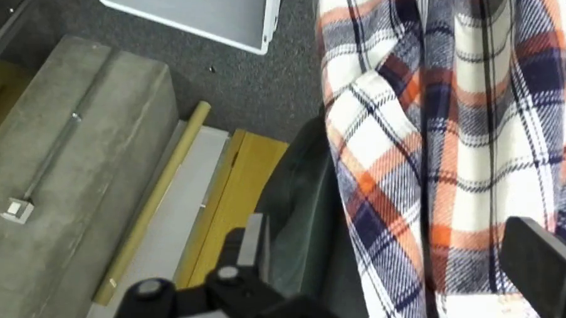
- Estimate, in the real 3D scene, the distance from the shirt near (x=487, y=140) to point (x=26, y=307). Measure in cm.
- Around 197.2 cm, point to point.
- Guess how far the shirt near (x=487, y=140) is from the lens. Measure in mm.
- The depth is 274 mm.
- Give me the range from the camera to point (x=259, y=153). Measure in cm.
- About 269.0 cm from the camera.
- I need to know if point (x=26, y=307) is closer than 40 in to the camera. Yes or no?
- no
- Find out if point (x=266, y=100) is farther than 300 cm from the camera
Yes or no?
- no
